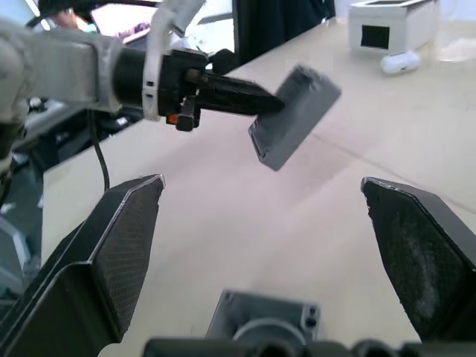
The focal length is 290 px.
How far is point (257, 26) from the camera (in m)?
0.81
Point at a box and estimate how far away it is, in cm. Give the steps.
Location: (384, 26)
Edges: (349, 27), (436, 27)
Span in pixels = 436 - 349 = 87 px
Physical span ≈ 15.4 cm
Depth = focal length × physical span / span in pixels = 290 × 15.4 / 87 = 51.3 cm
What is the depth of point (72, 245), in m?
0.06
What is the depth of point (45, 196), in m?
0.53
